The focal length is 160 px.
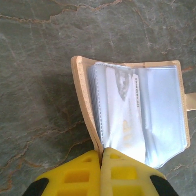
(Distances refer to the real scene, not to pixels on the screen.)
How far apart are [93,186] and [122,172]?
0.063 feet

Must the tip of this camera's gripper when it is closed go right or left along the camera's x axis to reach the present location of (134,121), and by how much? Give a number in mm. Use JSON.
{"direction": "right", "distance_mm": 26}

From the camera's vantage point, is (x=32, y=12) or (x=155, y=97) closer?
(x=32, y=12)

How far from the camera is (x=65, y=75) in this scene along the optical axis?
0.382 feet

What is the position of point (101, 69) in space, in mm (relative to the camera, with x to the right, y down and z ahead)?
(3, -19, 104)

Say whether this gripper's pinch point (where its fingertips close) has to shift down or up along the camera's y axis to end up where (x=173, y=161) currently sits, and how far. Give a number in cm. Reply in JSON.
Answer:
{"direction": "down", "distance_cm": 3.8}

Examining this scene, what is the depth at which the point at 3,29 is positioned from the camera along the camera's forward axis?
0.318 feet

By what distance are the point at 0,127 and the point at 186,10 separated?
256 mm

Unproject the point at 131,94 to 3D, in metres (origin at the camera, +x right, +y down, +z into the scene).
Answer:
(0.028, -0.003, 0.131)

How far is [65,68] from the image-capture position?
11.7 cm

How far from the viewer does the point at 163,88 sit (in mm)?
171

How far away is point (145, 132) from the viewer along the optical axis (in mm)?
147

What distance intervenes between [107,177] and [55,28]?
0.102 meters

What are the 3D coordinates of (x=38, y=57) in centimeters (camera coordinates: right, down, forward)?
(-4.0, -2.7, 10.7)

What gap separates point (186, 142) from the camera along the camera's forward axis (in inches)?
7.29

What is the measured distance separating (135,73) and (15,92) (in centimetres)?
9.7

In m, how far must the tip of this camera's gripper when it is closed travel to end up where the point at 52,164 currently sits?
0.038

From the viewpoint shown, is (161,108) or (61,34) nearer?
(61,34)

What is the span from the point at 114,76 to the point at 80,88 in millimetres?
30

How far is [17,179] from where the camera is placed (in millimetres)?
96

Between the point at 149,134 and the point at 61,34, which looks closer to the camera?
the point at 61,34

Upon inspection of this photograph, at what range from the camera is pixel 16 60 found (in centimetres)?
10.0

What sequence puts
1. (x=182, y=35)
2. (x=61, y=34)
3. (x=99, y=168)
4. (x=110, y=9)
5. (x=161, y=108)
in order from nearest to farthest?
(x=99, y=168), (x=61, y=34), (x=110, y=9), (x=161, y=108), (x=182, y=35)

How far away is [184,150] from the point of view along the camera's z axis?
19.4 centimetres

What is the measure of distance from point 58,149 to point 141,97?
85 millimetres

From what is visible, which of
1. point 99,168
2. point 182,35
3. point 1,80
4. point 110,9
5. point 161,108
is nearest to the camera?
point 99,168

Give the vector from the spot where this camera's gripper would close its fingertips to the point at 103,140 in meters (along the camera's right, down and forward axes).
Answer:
(0.000, -0.009, 0.005)
